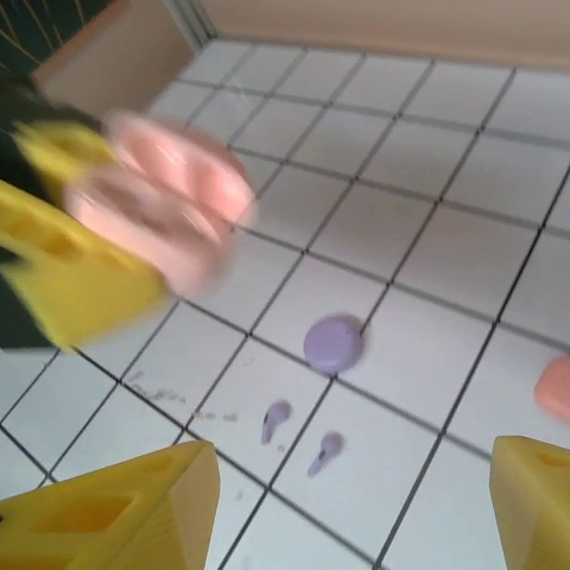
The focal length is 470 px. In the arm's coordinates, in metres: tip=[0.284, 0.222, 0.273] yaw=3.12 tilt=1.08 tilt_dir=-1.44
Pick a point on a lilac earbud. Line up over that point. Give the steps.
Lilac earbud: at (331, 445)
Going straight down, the gripper lands at: (462, 560)
Error right in the picture ≈ -0.089 m
Error up in the picture ≈ 0.081 m
Picture right, in the arm's axes = (cos(yaw), sin(yaw)) = (cos(3.12), sin(3.12)) = (-1.000, 0.022)
Picture up, in the arm's axes = (-sin(yaw), cos(yaw)) = (-0.022, -1.000)
Move = error right × picture right + error up × picture up = -0.089 × (-1.000, 0.022) + 0.081 × (-0.022, -1.000) = (0.087, -0.083) m
Goal = tip + move = (0.284, 0.222) + (0.087, -0.083) = (0.371, 0.139) m
Distance to move = √(0.087² + (-0.083)²) = 0.120 m
Lined up to begin with (within 0.02 m)? 0.120 ≥ 0.02, so no
